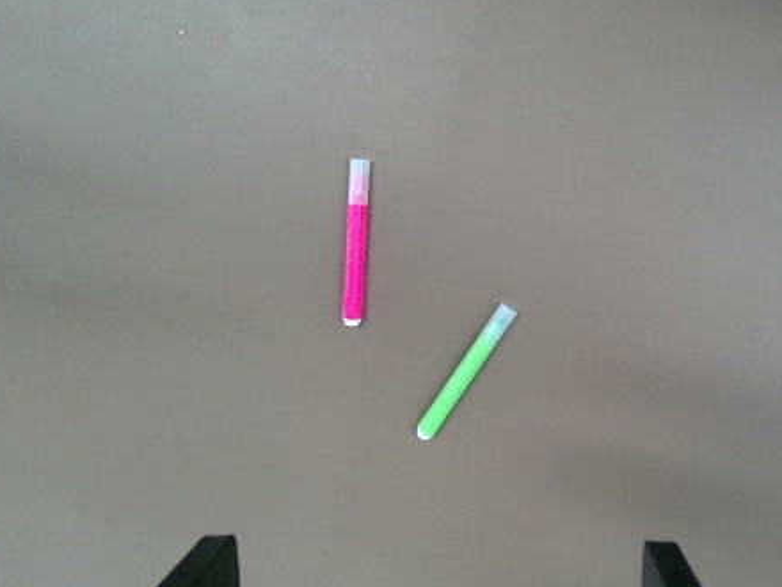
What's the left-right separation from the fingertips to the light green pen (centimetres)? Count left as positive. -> -1.6
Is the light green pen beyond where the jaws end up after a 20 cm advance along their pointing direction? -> yes
